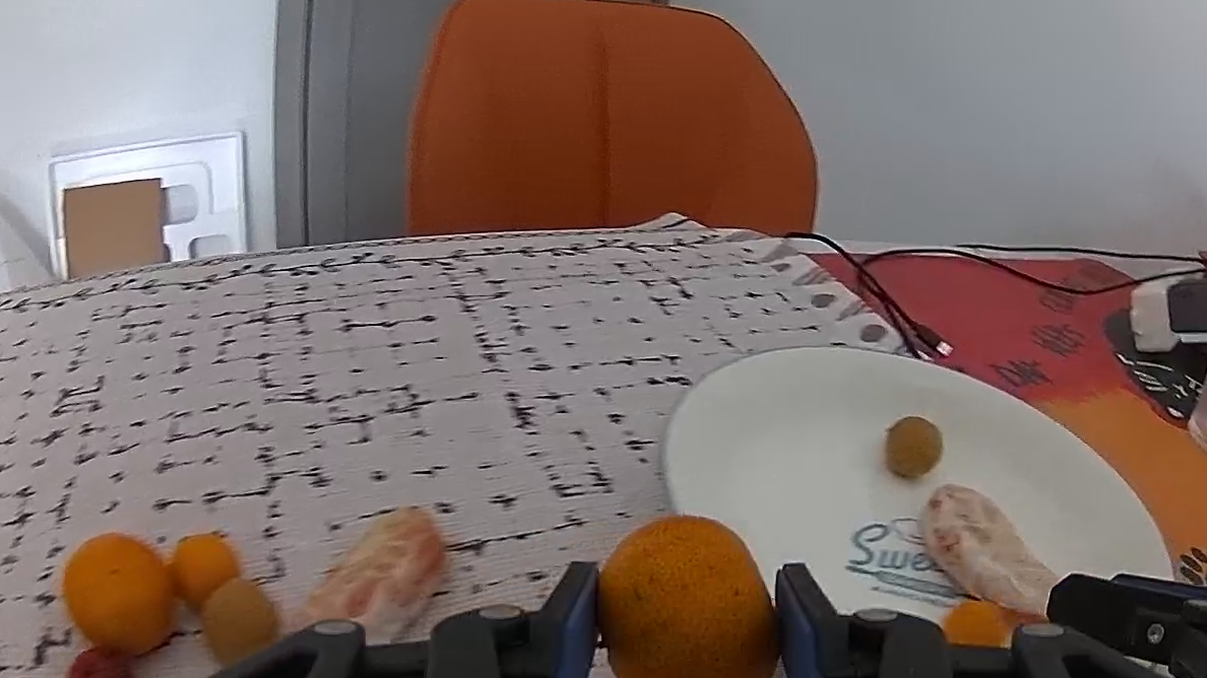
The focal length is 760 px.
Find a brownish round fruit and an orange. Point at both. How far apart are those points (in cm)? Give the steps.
Brownish round fruit: pixel (913, 448), depth ≈ 31.8 cm
Orange: pixel (690, 618), depth ≈ 12.6 cm
Offset across the image ≈ 9.8 cm
Depth offset = 31.8 - 12.6 = 19.2 cm
Straight-line distance = √(offset across the image² + depth offset²) = √(9.8² + 19.2²) = 21.6 cm
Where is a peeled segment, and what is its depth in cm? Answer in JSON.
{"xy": [979, 544], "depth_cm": 26.3}
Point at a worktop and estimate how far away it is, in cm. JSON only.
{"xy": [294, 375], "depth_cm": 31.5}
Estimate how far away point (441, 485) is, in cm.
27.5
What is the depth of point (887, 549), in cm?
28.6
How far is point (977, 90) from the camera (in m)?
0.939
